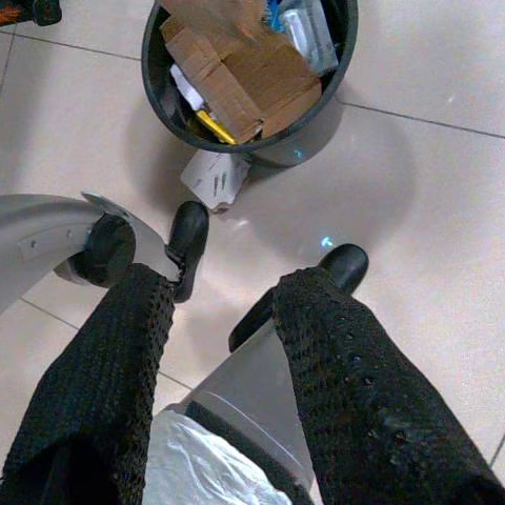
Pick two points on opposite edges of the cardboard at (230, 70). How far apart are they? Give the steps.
Physical span: about 11.8 cm
Endpoints: (200, 93), (279, 35)
Apparent span = sqrt((279 - 200)^2 + (93 - 35)^2) = 98 px
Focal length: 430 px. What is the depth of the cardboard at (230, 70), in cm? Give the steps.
Depth = focal length * physical span / apparent span = 430 * 11.8 / 98 = 51.8 cm
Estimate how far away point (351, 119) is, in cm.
63.8
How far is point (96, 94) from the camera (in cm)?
80.3
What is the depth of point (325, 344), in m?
0.07
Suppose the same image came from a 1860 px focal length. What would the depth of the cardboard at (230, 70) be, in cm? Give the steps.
Depth = focal length * physical span / apparent span = 1860 * 11.8 / 98 = 224.0 cm
